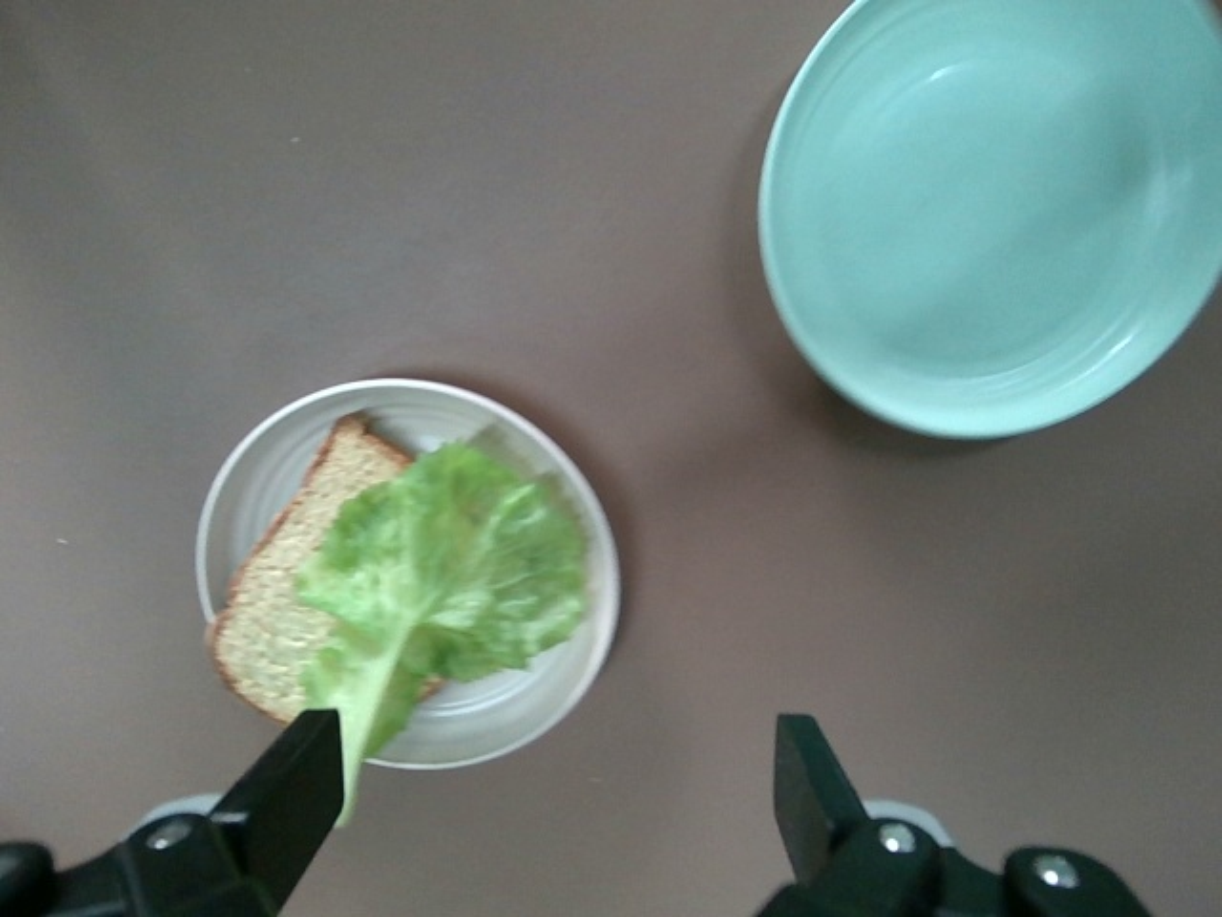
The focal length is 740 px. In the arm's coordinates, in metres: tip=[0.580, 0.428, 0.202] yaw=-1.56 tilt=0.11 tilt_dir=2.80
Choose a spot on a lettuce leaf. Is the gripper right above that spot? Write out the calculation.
Lettuce leaf: pixel (447, 572)
Going straight down, the gripper lands at: (605, 491)
Offset right in the picture ~ -0.069 m
Offset up in the picture ~ -0.025 m
Picture right, in the arm's axes = (cos(yaw), sin(yaw)) = (cos(-1.56), sin(-1.56)) = (0.011, -1.000)
Picture up, in the arm's axes = (-sin(yaw), cos(yaw)) = (1.000, 0.011)
Move = offset right * picture right + offset up * picture up = -0.069 * (0.011, -1.000) + (-0.025) * (1.000, 0.011) = (-0.026, 0.069) m
New position = tip + move = (0.580, 0.428) + (-0.026, 0.069) = (0.554, 0.497) m
Length of the move = sqrt((-0.026)**2 + 0.069**2) = 0.074 m
Lined up (within 0.02 m)? 0.074 >= 0.02, so no
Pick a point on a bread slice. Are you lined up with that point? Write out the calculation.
Bread slice: pixel (264, 639)
Going straight down, the gripper lands at: (605, 491)
Offset right in the picture ~ -0.157 m
Offset up in the picture ~ -0.059 m
Picture right, in the arm's axes = (cos(yaw), sin(yaw)) = (cos(-1.56), sin(-1.56)) = (0.011, -1.000)
Picture up, in the arm's axes = (-sin(yaw), cos(yaw)) = (1.000, 0.011)
Move = offset right * picture right + offset up * picture up = -0.157 * (0.011, -1.000) + (-0.059) * (1.000, 0.011) = (-0.061, 0.156) m
New position = tip + move = (0.580, 0.428) + (-0.061, 0.156) = (0.519, 0.584) m
Length of the move = sqrt((-0.061)**2 + 0.156**2) = 0.168 m
Lined up (within 0.02 m)? 0.168 >= 0.02, so no
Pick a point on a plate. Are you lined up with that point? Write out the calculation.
Plate: pixel (990, 182)
Going straight down, the gripper lands at: (605, 491)
Offset right in the picture ~ 0.171 m
Offset up in the picture ~ 0.142 m
Picture right, in the arm's axes = (cos(yaw), sin(yaw)) = (cos(-1.56), sin(-1.56)) = (0.011, -1.000)
Picture up, in the arm's axes = (-sin(yaw), cos(yaw)) = (1.000, 0.011)
Move = offset right * picture right + offset up * picture up = 0.171 * (0.011, -1.000) + 0.142 * (1.000, 0.011) = (0.144, -0.169) m
New position = tip + move = (0.580, 0.428) + (0.144, -0.169) = (0.724, 0.259) m
Length of the move = sqrt(0.144**2 + (-0.169)**2) = 0.222 m
Lined up (within 0.02 m)? 0.222 >= 0.02, so no
